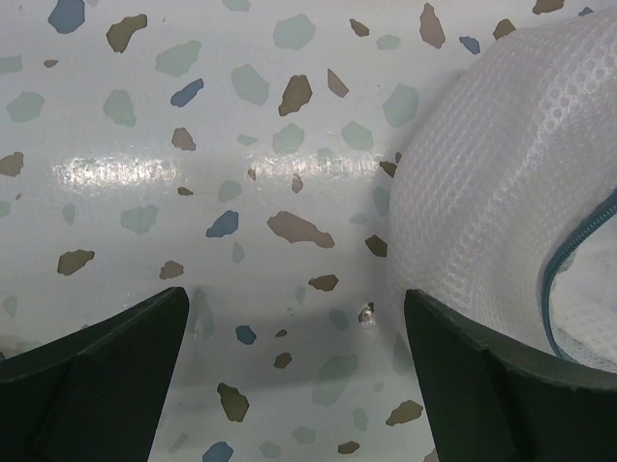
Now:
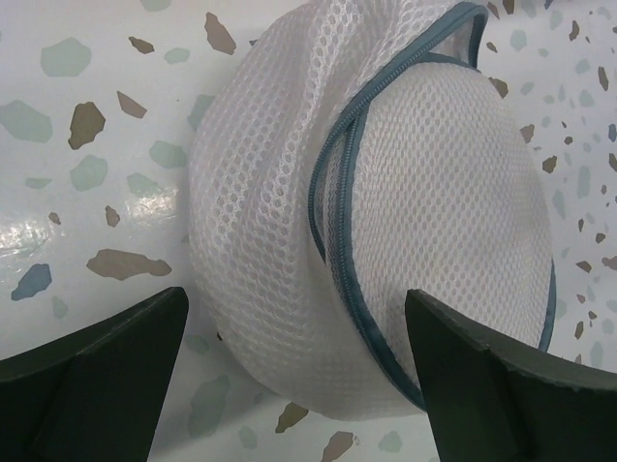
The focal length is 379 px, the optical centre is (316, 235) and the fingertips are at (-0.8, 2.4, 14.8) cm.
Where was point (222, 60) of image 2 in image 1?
[428, 53]
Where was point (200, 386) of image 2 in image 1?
[332, 358]
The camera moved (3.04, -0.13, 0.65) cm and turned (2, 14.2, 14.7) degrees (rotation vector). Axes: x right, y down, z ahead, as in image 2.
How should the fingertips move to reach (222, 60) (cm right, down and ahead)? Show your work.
In image 1: (428, 53)
Lens distortion: small
Corrected for the turn = (428, 53) rotated by (-2, -14.2, -14.7) degrees = (286, 64)
Parallax in x = 286 - 222 = 64 px
Pixels from centre = 286 - 316 = -30 px
Depth = (focal length × move right - pixels from centre × move ahead) / parallax = (379 × 3.04 - (-30) × 0.65) / 64 = (1152.16 - (-19.5)) / 64 = 1171.66 / 64 = 18.3 cm
Right of the camera = (x - centre x) × depth / focal length = (222 - 316) × 18.3 / 379 = -4.5 cm
Down from the camera = (y - centre y) × depth / focal length = (60 - 235) × 18.3 / 379 = -8.4 cm
Offset = (right, down, depth) - fingertips = (-4.5, -8.4, 18.3) - (-0.8, 2.4, 14.8) = (-3.7, -10.8, 3.5) cm
Between the fingers? no
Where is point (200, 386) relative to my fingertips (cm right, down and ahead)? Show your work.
In image 1: (332, 358)
Lens distortion: small
Corrected for the turn = (332, 358) rotated by (-2, -14.2, -14.7) degrees = (271, 378)
Parallax in x = 271 - 200 = 71 px
Pixels from centre = 271 - 316 = -45 px
Depth = (focal length × move right - pixels from centre × move ahead) / parallax = (379 × 3.04 - (-45) × 0.65) / 71 = (1152.16 - (-29.25)) / 71 = 1181.41 / 71 = 16.6 cm
Right of the camera = (x - centre x) × depth / focal length = (200 - 316) × 16.6 / 379 = -5.1 cm
Down from the camera = (y - centre y) × depth / focal length = (386 - 235) × 16.6 / 379 = 6.6 cm
Offset = (right, down, depth) - fingertips = (-5.1, 6.6, 16.6) - (-0.8, 2.4, 14.8) = (-4.3, 4.2, 1.8) cm
Between the fingers? no
